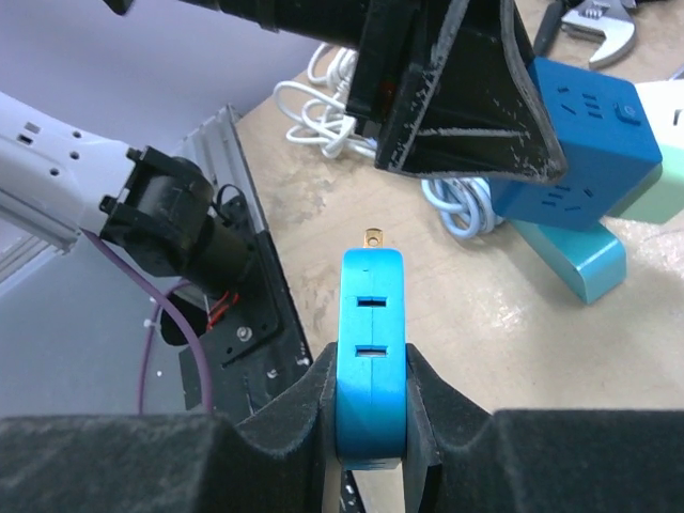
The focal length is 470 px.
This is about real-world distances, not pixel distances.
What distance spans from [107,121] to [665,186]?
2.160 ft

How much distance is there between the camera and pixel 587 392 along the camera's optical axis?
273 mm

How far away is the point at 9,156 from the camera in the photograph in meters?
0.333

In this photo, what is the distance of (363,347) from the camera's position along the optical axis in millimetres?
108

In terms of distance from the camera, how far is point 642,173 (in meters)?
0.203

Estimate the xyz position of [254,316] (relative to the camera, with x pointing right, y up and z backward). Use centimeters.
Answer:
(-8.0, -5.6, -43.5)

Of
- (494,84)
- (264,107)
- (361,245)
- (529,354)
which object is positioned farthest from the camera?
(264,107)

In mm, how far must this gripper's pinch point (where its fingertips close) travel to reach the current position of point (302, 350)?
262

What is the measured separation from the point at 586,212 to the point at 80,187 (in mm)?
337

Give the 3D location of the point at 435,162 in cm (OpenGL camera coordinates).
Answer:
(4.0, 3.9, -19.4)

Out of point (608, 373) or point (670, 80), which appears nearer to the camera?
point (608, 373)

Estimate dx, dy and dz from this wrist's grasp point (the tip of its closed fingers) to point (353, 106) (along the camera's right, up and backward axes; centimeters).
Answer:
(-0.5, 8.7, -3.5)

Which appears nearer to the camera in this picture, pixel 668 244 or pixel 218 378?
pixel 668 244

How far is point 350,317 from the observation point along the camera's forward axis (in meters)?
0.111

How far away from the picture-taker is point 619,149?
0.197 metres

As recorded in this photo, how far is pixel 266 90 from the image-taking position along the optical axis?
2.224 feet

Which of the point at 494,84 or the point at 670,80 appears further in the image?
the point at 670,80

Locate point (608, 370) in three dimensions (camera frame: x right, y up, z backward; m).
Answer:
(0.165, -0.071, -0.273)

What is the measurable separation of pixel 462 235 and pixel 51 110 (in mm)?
557

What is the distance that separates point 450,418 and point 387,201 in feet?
1.212

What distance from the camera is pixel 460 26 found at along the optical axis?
0.148m

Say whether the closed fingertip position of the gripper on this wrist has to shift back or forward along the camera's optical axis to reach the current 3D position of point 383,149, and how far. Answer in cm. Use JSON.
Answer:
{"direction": "forward", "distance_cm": 3.2}

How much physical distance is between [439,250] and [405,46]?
234 millimetres

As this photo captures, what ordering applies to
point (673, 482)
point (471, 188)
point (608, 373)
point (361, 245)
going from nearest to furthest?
point (673, 482) → point (608, 373) → point (471, 188) → point (361, 245)

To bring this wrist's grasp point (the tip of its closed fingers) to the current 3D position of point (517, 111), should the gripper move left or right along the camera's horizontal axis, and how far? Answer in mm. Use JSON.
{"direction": "right", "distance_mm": 58}

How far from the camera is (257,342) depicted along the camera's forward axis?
1.378 ft

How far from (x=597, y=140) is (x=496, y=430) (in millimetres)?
204
